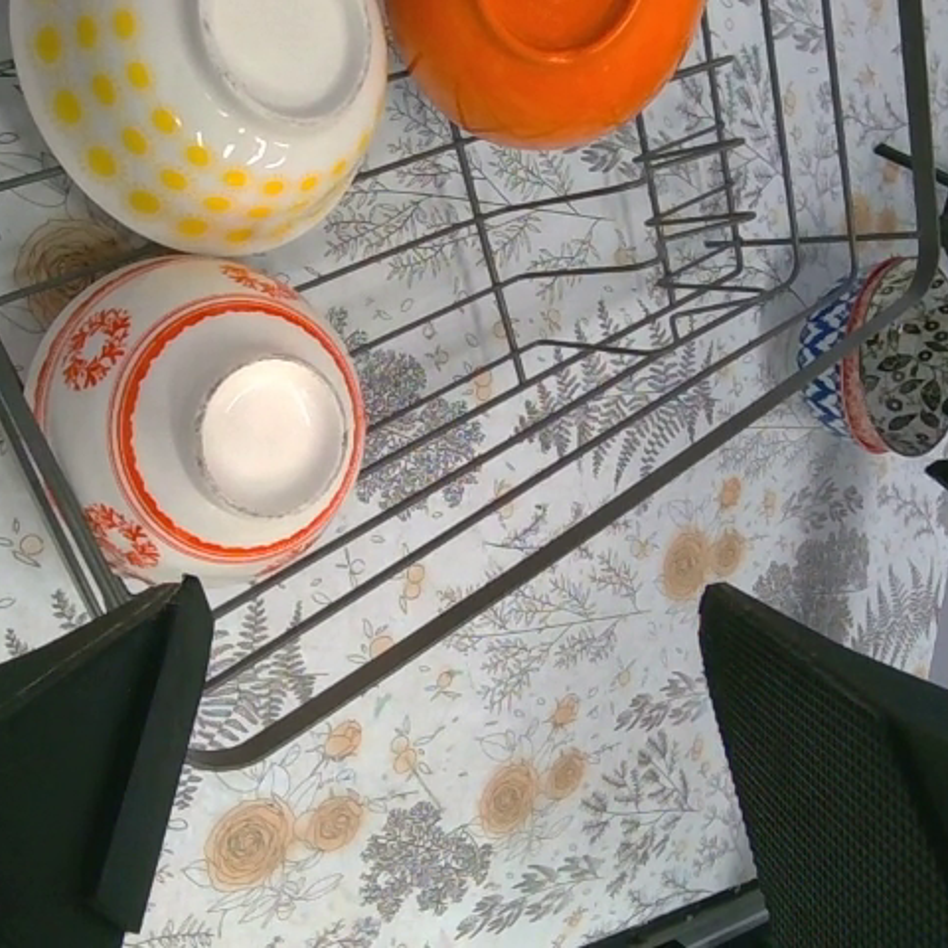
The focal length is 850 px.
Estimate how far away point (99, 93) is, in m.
0.234
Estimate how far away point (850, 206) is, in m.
0.534
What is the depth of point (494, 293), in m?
0.368
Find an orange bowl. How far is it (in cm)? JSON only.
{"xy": [540, 70], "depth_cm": 28.0}
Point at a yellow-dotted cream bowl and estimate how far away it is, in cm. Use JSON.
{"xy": [202, 99], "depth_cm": 23.2}
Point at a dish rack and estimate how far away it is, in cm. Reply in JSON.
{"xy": [692, 261], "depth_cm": 47.4}
